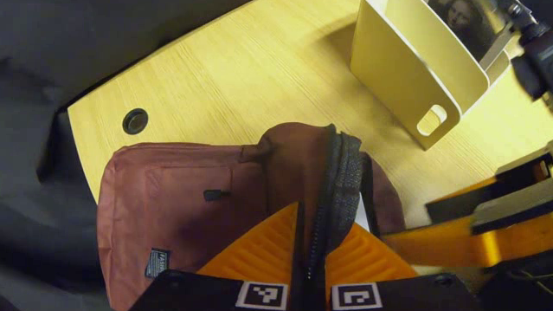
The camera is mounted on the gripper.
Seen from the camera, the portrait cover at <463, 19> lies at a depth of 288 mm.
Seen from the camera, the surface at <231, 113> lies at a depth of 459 mm.
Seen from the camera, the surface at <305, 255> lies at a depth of 106 mm.
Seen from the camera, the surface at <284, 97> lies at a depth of 462 mm.
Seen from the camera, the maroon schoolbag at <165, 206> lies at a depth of 339 mm.
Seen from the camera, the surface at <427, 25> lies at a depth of 319 mm.
